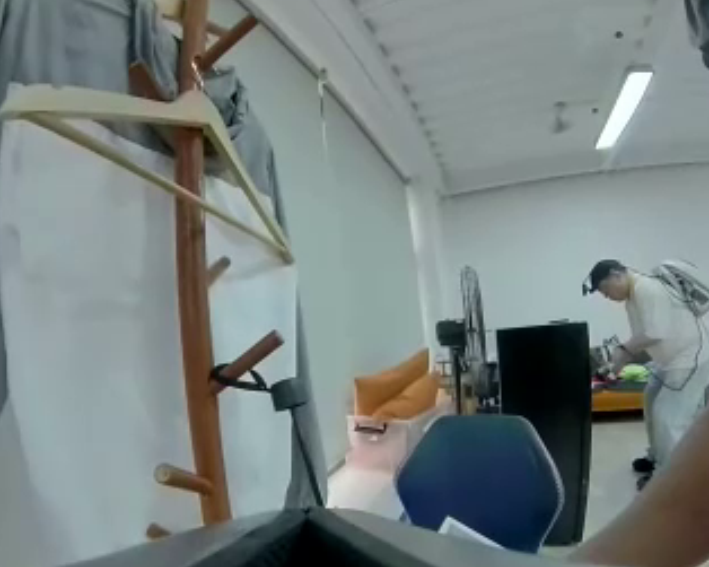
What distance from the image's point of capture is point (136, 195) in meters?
0.321

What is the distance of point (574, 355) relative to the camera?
1332 millimetres

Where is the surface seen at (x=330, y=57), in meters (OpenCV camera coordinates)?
(-0.104, -1.297, 1.825)

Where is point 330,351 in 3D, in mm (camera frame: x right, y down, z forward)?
(-109, 318, 1582)

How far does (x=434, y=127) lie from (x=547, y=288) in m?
2.083

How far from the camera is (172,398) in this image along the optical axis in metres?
0.325

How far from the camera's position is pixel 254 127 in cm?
53.6

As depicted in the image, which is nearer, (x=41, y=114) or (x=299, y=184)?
(x=41, y=114)

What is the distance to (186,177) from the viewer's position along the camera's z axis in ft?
1.118

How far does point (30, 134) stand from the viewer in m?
0.205

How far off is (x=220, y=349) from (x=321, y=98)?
1952mm

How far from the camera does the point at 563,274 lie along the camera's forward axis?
361.5 cm

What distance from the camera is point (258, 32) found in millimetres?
1410

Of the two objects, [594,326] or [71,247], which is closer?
[71,247]

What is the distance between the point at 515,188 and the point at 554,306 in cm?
140.1

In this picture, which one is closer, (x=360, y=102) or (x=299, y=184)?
(x=299, y=184)

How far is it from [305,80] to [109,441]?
199.2cm
